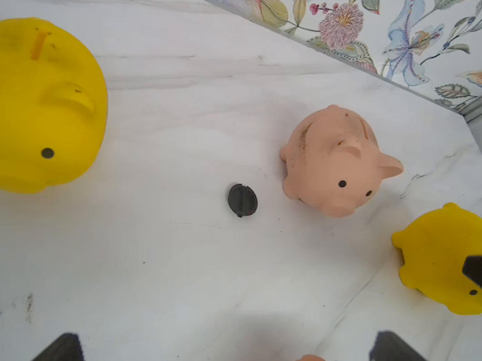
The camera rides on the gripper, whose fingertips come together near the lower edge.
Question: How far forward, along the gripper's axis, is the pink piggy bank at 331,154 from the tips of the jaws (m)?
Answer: 0.218 m

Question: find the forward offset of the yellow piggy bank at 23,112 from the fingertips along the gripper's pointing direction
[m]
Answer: 0.115 m

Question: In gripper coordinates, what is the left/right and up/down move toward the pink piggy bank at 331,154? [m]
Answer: Right by 0.101 m, down by 0.028 m

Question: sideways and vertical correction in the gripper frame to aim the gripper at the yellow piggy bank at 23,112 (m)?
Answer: Left by 0.122 m, up by 0.039 m

